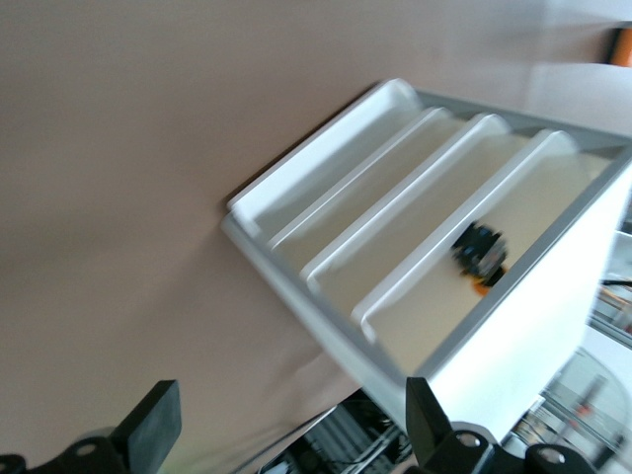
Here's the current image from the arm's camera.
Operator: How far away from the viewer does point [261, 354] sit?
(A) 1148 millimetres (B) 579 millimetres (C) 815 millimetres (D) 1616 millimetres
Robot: B
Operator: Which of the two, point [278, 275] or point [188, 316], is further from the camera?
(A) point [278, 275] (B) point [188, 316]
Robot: B
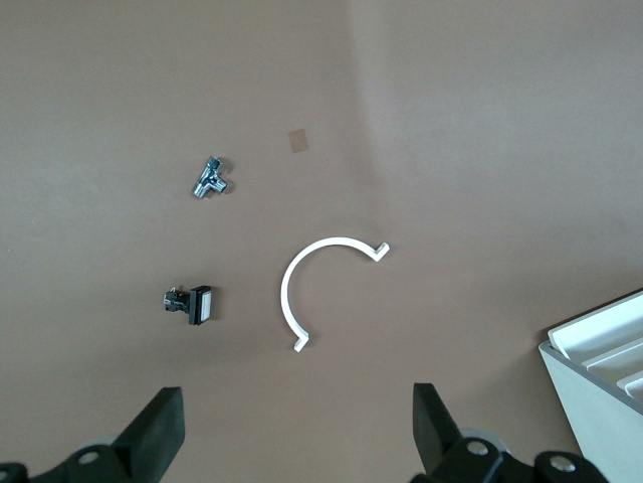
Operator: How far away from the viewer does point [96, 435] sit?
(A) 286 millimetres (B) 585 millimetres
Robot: B
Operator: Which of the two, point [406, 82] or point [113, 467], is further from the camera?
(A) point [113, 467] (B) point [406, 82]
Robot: B
